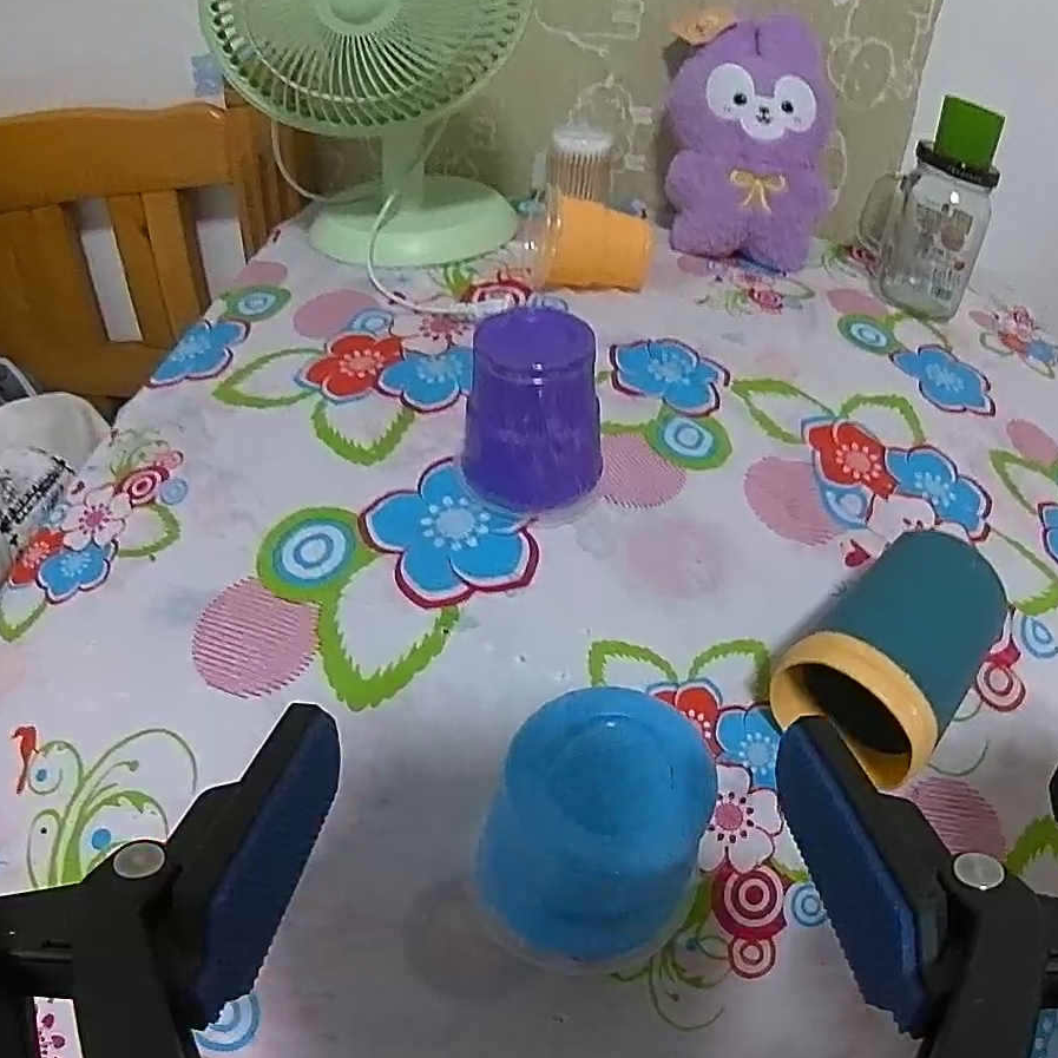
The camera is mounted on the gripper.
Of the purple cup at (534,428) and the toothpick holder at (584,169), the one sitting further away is the toothpick holder.
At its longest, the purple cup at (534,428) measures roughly 3.8 inches.
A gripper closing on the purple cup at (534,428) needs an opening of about 2.3 inches.
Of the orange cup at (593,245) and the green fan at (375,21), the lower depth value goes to the green fan.
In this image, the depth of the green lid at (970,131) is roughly 16.9 inches.
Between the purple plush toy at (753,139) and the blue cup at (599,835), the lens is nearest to the blue cup.
